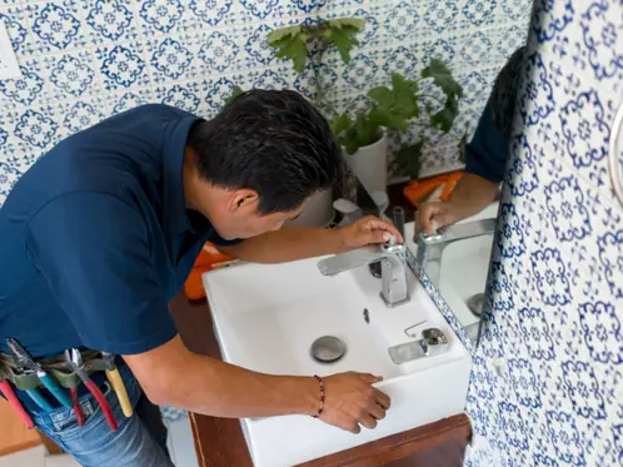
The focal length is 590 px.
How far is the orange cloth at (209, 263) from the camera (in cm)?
150.4
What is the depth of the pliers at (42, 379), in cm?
106.7
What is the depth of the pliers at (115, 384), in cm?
113.0
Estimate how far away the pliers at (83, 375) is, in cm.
110.6
